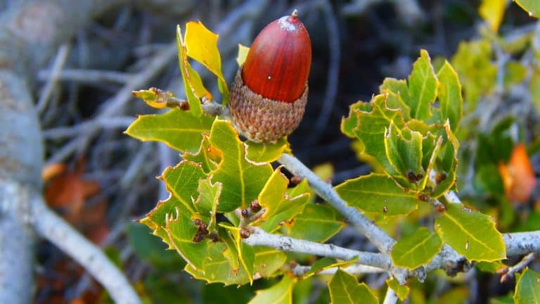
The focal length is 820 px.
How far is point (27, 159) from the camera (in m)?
0.288
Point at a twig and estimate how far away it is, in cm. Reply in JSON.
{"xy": [316, 248], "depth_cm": 17.8}
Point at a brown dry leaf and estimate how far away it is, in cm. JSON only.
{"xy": [517, 175], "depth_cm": 27.5}
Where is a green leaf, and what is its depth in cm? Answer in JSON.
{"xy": [235, 169], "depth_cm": 16.8}
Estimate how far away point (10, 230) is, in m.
0.270
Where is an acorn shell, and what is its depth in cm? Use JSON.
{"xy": [264, 112], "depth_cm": 18.4}
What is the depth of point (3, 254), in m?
0.263
